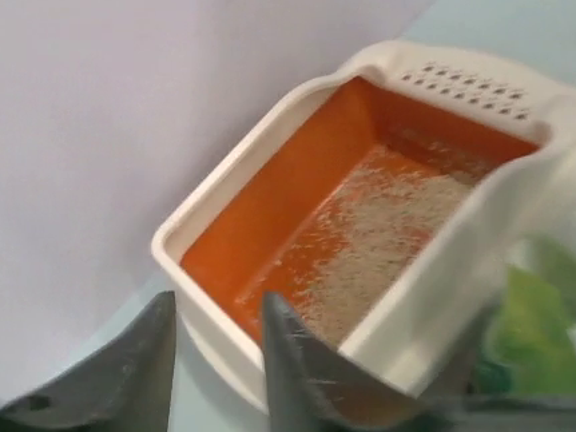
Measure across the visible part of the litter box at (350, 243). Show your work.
Actual span ≈ 39.3 cm
Endpoints: (227, 381), (513, 63)
Apparent span = √((513 − 227)² + (381 − 63)²) = 428 px
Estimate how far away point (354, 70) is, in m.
0.554
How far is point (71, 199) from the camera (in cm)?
58.3
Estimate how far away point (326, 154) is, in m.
0.610
